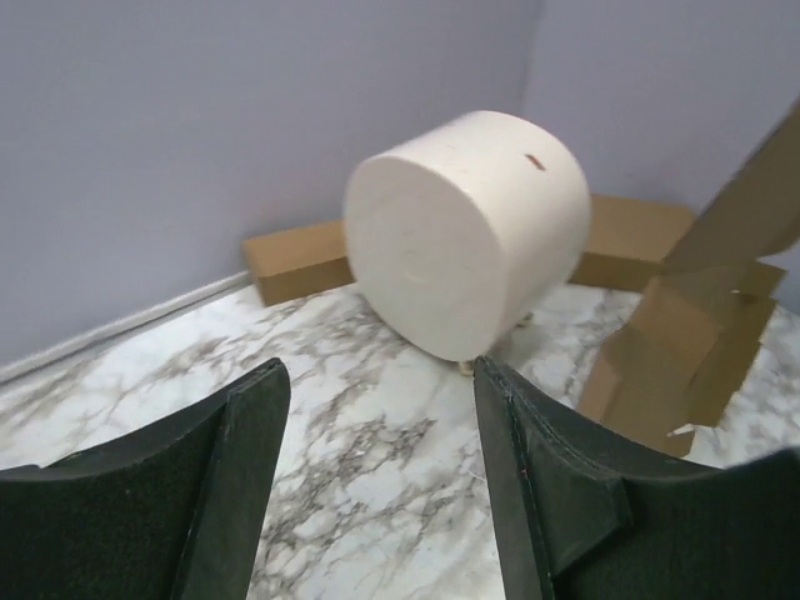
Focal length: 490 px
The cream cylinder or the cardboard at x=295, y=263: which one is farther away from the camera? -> The cardboard.
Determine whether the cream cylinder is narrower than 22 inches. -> Yes.
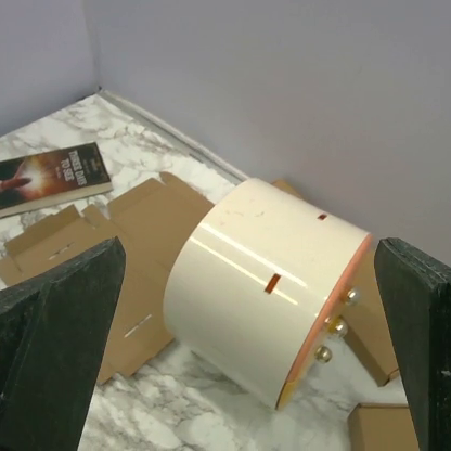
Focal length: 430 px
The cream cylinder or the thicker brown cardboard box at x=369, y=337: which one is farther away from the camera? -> The thicker brown cardboard box.
